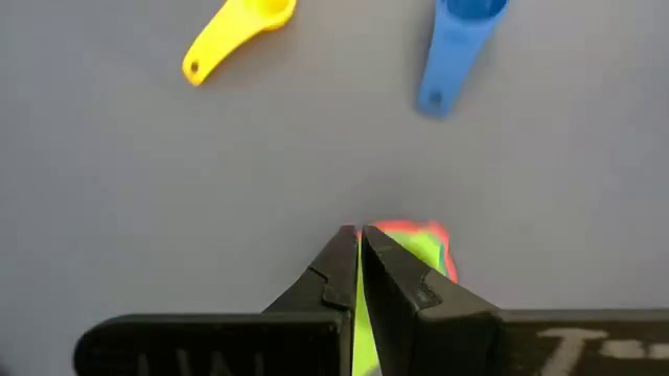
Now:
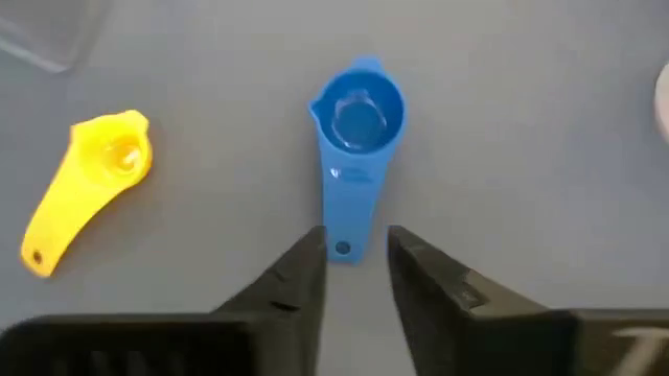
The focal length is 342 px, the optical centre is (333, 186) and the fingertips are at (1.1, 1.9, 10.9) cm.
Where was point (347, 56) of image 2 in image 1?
out of view
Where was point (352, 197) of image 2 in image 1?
[453, 55]
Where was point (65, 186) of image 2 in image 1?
[228, 11]
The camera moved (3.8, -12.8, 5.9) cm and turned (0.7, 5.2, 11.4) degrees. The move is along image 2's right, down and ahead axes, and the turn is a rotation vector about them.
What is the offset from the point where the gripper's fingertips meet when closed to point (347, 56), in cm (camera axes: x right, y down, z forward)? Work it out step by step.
Same point in image 1: out of view, so can't triangulate
Depth ≈ 26.7 cm
Right of the camera = (x − centre x) × depth / focal length = (347 − 333) × 26.7 / 342 = 1.1 cm
Down from the camera = (y − centre y) × depth / focal length = (56 − 186) × 26.7 / 342 = -10.1 cm
From the fingertips = (right, down, depth) − fingertips = (1.1, -10.1, 26.7) − (1.1, 1.9, 10.9) = (0.0, -12.0, 15.8) cm
Would closing now pinch that exact spot? no
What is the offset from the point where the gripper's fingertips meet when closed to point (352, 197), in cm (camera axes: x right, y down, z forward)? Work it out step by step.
Same point in image 1: (453, 55)
Lens distortion: small
With the camera's turn undone = (453, 55) rotated by (-0.7, -5.2, -11.4) degrees = (392, 45)
Parallax in y = 45 − 197 = -152 px
Pixels from centre = 45 − 186 = -141 px
Depth = (focal length × move down − pixels from centre × move ahead) / parallax = (342 × (-12.8) − (-141) × 5.9) / (-152) = (-4377.6 − (-831.9)) / (-152) = -3545.7 / (-152) = 23.3 cm
Right of the camera = (x − centre x) × depth / focal length = (352 − 333) × 23.3 / 342 = 1.3 cm
Down from the camera = (y − centre y) × depth / focal length = (197 − 186) × 23.3 / 342 = 0.7 cm
From the fingertips = (right, down, depth) − fingertips = (1.3, 0.7, 23.3) − (1.1, 1.9, 10.9) = (0.2, -1.2, 12.4) cm
Would closing now pinch that exact spot? no
